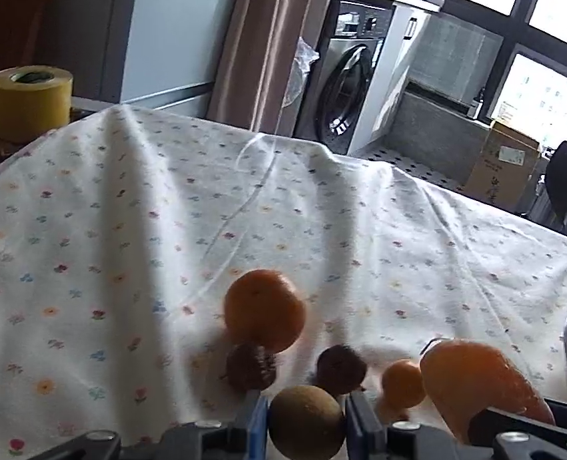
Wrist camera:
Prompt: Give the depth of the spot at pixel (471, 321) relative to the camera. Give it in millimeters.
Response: approximately 320 millimeters

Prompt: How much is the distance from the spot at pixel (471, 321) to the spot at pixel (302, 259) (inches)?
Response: approximately 4.9 inches

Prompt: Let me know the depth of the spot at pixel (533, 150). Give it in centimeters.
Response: approximately 224.6 centimeters

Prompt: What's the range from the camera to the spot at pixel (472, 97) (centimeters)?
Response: approximately 265.9 centimeters

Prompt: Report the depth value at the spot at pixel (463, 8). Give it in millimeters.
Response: approximately 2482 millimeters

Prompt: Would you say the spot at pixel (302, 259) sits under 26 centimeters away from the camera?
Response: no

